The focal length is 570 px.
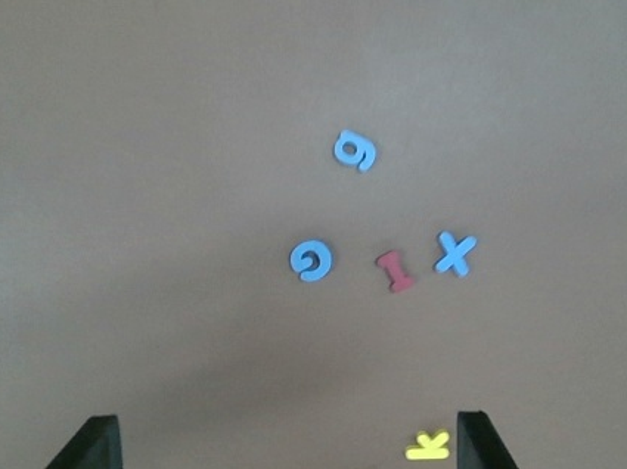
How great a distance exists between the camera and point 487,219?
0.452 m

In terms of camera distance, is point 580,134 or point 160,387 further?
point 160,387

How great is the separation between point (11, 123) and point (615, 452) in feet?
1.840

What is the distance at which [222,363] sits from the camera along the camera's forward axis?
0.473 metres

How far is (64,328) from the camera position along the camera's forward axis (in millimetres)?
476

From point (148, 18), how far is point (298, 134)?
0.151 meters

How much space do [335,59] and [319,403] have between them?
0.278 meters

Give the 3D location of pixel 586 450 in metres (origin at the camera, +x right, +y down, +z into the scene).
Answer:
(0.224, 0.177, 0.466)

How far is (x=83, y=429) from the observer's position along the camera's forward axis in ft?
0.468

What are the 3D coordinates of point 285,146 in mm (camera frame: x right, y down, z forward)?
(-22, -70, 453)

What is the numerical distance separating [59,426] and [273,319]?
0.202 meters

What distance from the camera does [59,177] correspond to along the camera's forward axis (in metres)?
0.464

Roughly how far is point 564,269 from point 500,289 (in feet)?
0.175

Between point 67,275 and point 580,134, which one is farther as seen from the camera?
point 67,275

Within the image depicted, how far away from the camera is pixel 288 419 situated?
0.475 metres

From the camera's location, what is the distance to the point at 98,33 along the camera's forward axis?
451mm

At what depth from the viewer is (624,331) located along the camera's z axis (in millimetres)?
455

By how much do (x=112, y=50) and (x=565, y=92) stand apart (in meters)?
0.360

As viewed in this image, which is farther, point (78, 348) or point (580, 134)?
point (78, 348)

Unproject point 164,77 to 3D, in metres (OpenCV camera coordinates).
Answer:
(-0.118, -0.125, 0.452)

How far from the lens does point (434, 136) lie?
0.447 m
